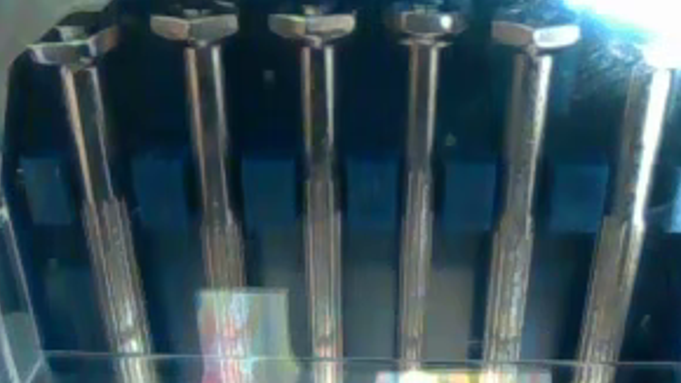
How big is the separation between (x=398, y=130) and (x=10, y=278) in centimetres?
4.0

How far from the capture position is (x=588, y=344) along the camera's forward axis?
0.252 ft

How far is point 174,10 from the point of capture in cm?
6.4

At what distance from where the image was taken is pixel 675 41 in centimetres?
6.3

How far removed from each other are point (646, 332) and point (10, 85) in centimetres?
6.5

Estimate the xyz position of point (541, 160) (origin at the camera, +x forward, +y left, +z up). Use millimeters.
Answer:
(70, -19, 3)

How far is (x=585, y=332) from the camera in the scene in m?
0.076

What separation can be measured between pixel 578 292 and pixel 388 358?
0.020 m

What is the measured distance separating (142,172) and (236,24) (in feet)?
0.055

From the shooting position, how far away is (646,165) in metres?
0.069

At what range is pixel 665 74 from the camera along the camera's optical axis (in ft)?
0.210

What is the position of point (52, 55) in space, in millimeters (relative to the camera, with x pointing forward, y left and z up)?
(66, 25, 12)

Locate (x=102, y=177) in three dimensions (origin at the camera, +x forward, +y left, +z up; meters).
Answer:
(0.072, 0.022, 0.001)

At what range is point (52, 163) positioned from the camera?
7.1cm

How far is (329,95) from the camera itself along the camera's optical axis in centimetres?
6.8

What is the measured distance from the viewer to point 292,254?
0.075 metres

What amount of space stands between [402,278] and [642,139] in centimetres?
2.6

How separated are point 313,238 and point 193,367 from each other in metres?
0.019
